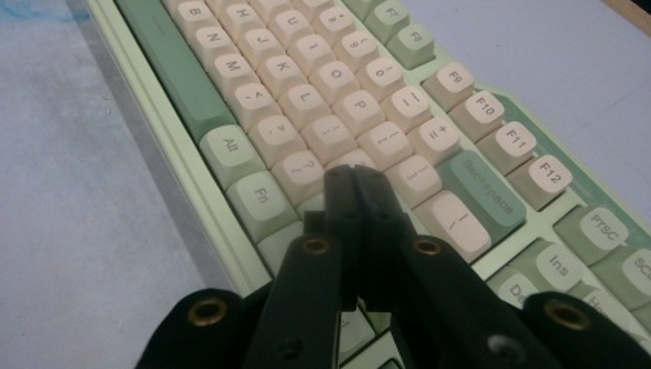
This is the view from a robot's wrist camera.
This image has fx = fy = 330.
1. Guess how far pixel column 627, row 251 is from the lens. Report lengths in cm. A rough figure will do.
12 cm
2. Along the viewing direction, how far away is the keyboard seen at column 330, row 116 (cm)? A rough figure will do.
14 cm
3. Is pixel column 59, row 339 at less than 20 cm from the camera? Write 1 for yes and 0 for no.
1
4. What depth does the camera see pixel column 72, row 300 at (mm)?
116 mm
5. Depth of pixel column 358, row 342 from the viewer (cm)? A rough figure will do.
9 cm
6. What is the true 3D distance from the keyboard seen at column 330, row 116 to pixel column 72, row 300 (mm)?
116 mm
